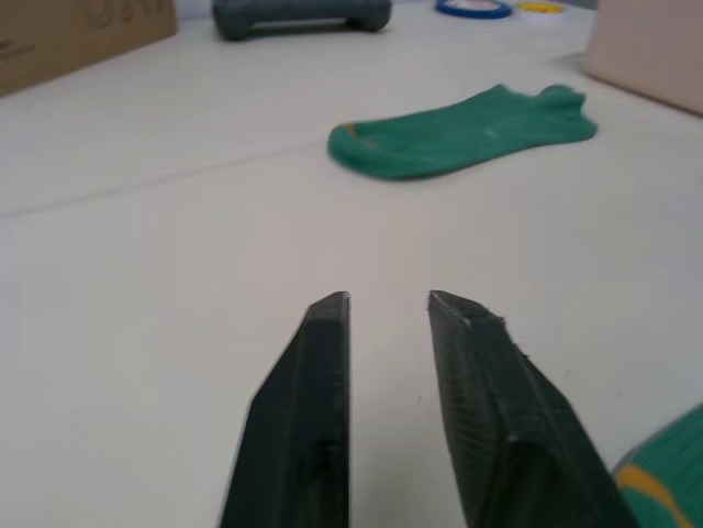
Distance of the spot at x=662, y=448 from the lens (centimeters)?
12.0 centimeters.
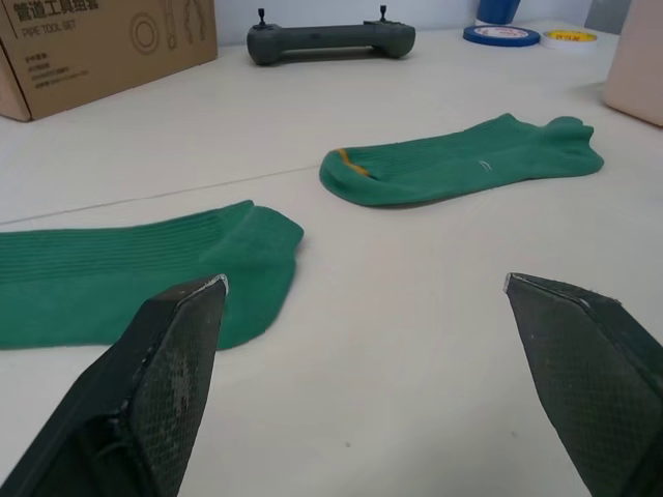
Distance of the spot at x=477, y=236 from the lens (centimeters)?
21.6 centimeters.
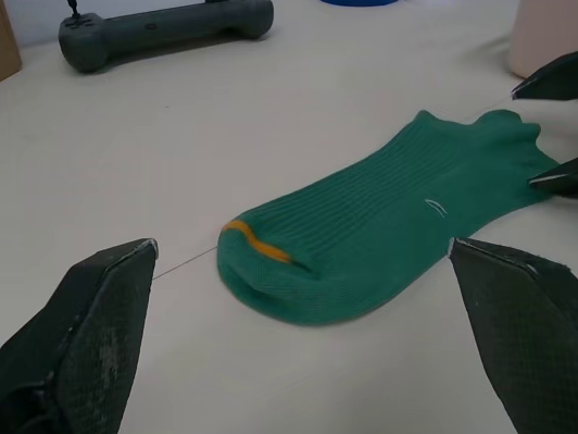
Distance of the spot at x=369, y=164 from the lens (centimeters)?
24.5 centimeters.
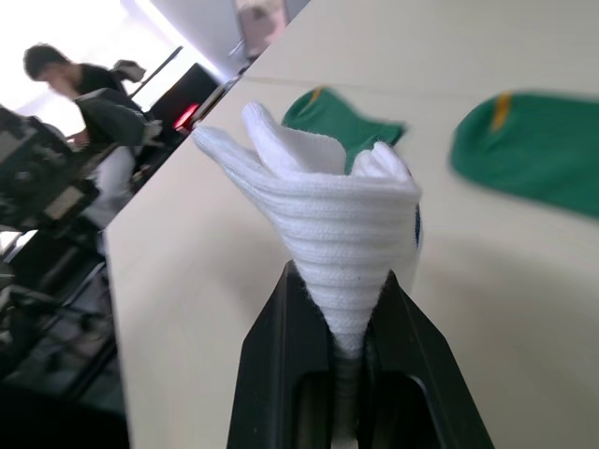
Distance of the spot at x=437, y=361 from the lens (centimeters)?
5.8 centimeters.
